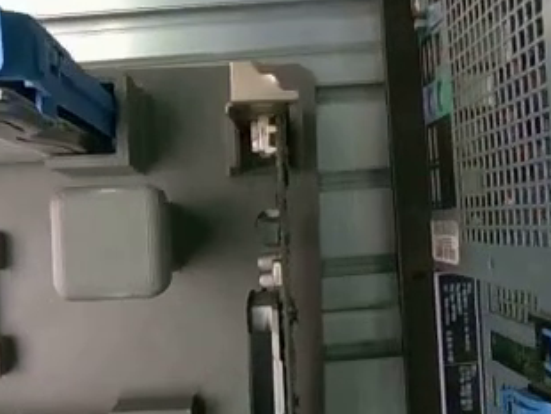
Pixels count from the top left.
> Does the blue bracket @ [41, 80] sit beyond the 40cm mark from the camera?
No.
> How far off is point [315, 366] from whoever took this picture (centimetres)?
31.3cm.
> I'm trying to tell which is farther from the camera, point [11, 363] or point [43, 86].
Point [11, 363].
